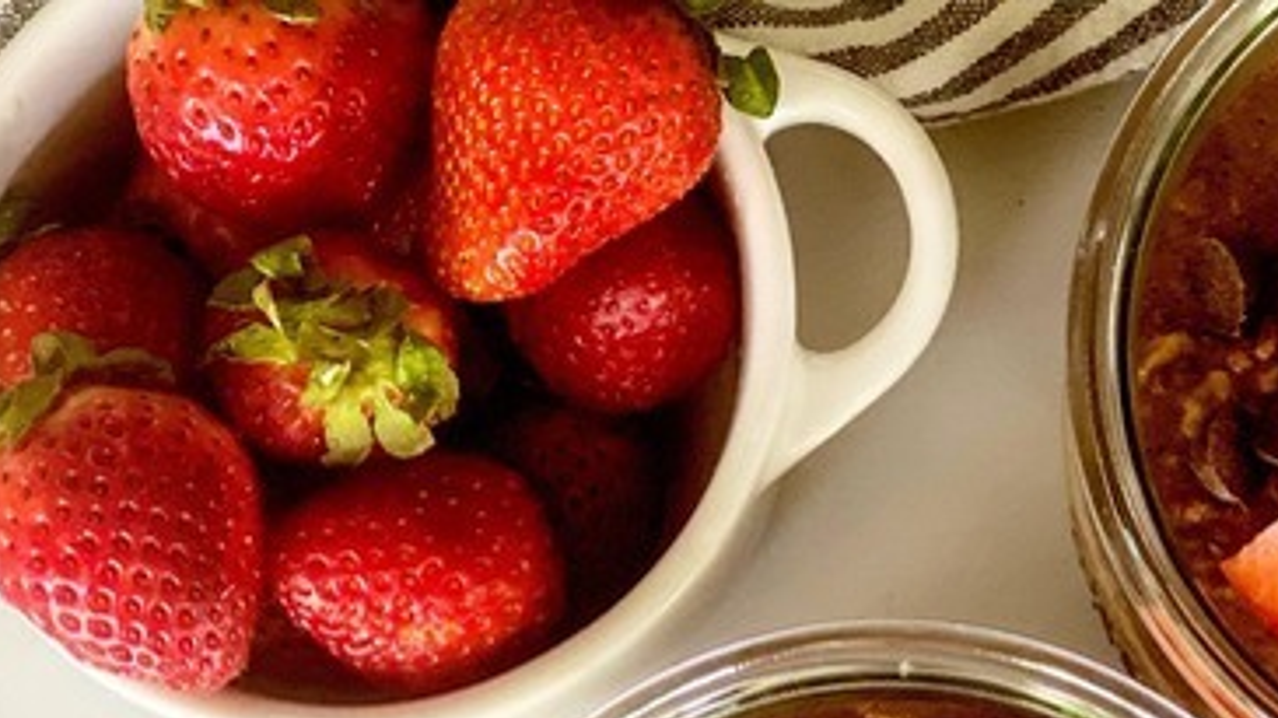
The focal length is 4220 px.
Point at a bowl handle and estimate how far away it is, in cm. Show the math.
Location: (926, 253)
Edge pixels: (845, 425), (873, 85)
Size in the image = sqrt((873 - 845)**2 + (425 - 85)**2) = 341 px
True size ~ 3.4 cm
Depth = focal length * true size / size in the image = 4220 * 3.4 / 341 = 42.1 cm
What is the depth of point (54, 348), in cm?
41.2
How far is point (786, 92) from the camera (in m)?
0.422
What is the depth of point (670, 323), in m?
0.431
